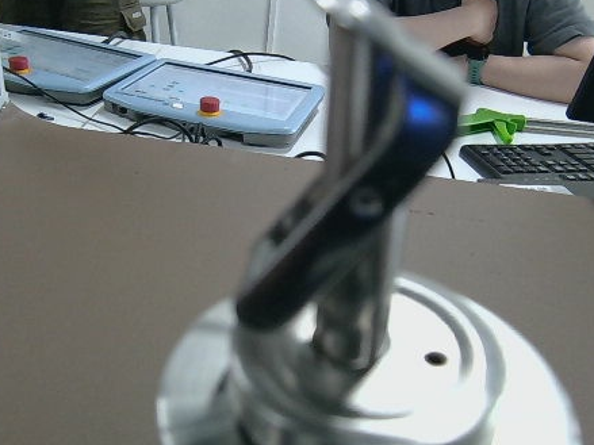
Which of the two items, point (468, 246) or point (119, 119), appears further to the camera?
point (119, 119)

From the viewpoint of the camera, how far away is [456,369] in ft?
0.459

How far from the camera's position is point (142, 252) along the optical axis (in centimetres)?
44.9

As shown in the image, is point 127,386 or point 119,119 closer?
point 127,386

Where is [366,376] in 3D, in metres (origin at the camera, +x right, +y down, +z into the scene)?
(0.015, 0.034, 0.137)

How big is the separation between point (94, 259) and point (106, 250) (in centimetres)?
1.3

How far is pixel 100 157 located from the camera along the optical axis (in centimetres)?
57.1

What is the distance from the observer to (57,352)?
353 millimetres

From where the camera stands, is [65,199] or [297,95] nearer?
[65,199]

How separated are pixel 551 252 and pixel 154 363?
337 mm

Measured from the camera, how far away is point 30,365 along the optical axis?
1.119 feet

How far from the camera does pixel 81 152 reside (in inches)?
22.60

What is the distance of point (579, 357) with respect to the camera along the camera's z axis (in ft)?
1.341

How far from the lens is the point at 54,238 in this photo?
45.1 cm

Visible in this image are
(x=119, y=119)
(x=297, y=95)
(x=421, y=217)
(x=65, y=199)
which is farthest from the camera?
(x=297, y=95)

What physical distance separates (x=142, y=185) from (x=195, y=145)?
0.100 metres

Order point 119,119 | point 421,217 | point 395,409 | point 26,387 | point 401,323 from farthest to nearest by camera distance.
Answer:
1. point 119,119
2. point 421,217
3. point 26,387
4. point 401,323
5. point 395,409

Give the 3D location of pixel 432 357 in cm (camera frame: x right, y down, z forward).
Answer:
(3.1, 3.1, 14.6)

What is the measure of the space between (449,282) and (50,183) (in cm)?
33.3

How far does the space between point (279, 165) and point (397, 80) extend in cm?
49.1

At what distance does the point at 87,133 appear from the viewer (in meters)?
0.612

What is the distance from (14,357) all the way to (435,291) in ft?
0.900

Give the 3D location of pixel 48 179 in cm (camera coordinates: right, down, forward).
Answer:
(-21.2, -3.7, 52.4)
